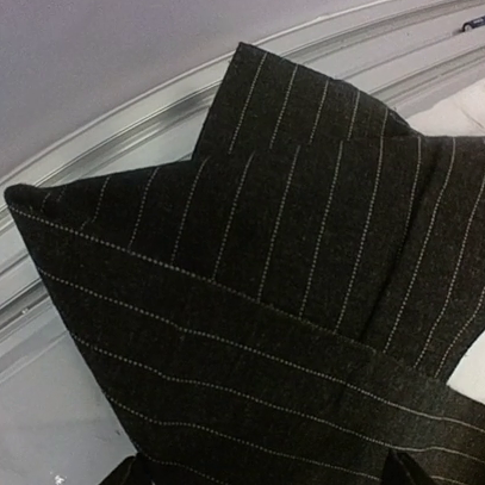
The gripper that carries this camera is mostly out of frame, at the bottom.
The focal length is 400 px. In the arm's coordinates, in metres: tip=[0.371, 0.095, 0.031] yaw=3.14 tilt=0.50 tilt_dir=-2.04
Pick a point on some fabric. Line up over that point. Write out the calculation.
Fabric: at (272, 299)
Spot straight below the gripper: (266, 478)
Error right in the image ≈ 0.003 m
Error up in the image ≈ 0.046 m
Image right, in the arm's axes = (cos(yaw), sin(yaw)) = (cos(3.14), sin(3.14)) = (-1.000, 0.002)
Image up, in the arm's axes = (-sin(yaw), cos(yaw)) = (-0.002, -1.000)
Move = error right × image right + error up × image up = 0.003 × (-1.000, 0.002) + 0.046 × (-0.002, -1.000) = (-0.003, -0.046) m
Target = tip + move = (0.371, 0.095) + (-0.003, -0.046) = (0.368, 0.049) m
Distance to move = √((-0.003)² + (-0.046)²) = 0.046 m
Already lined up (within 0.02 m)? 0.046 ≥ 0.02, so no
